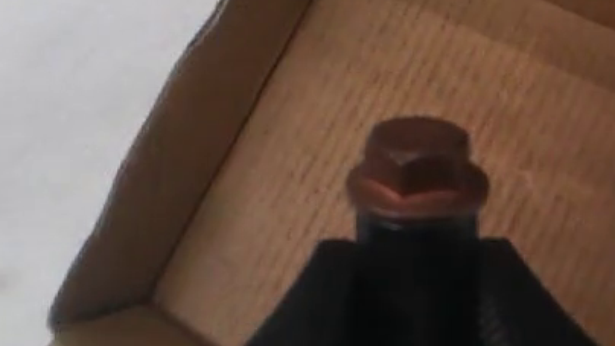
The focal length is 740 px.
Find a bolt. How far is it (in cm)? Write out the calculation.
Location: (416, 173)
Endpoints: (356, 167), (477, 167)
Size in the image = 477 - 356 = 121 px
Actual size ~ 1.7 cm
Depth = focal length * actual size / size in the image = 740 * 1.7 / 121 = 10.4 cm
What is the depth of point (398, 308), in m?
0.103
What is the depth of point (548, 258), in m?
0.212
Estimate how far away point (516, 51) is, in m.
0.227
